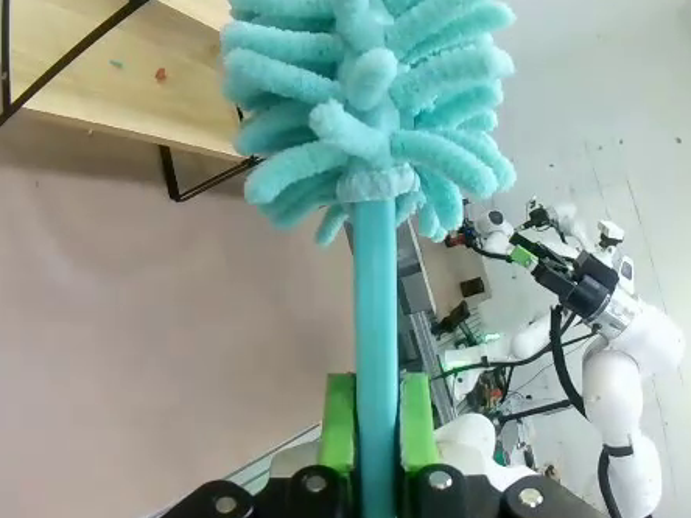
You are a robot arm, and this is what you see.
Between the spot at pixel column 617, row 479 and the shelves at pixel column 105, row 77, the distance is 38.9 in.
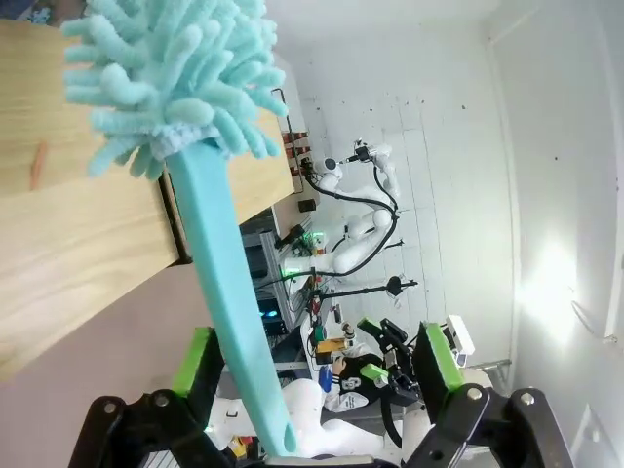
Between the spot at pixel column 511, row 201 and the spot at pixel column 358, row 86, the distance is 72.2 in.
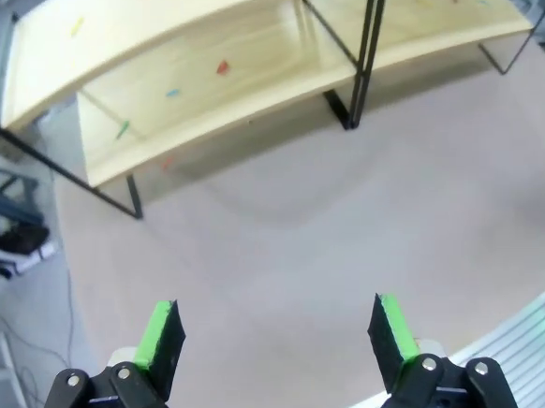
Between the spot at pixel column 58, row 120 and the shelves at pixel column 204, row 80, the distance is 59.0 in.
